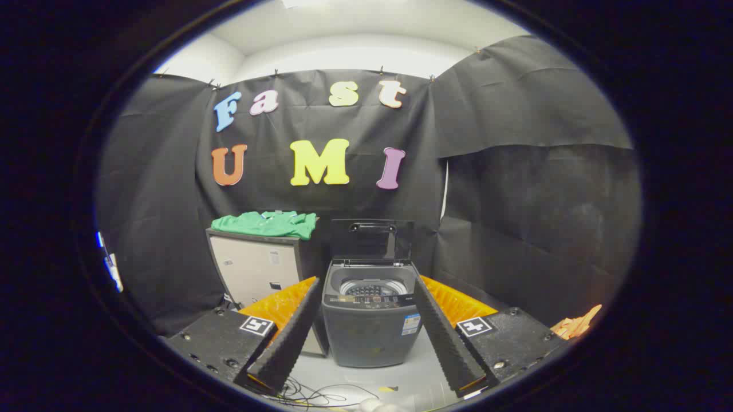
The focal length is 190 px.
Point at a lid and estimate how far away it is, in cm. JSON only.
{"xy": [367, 239], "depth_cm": 78.9}
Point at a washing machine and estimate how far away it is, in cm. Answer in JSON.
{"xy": [370, 311], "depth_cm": 50.3}
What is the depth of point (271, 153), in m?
1.011
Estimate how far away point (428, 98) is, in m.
1.032
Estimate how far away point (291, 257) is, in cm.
51.9
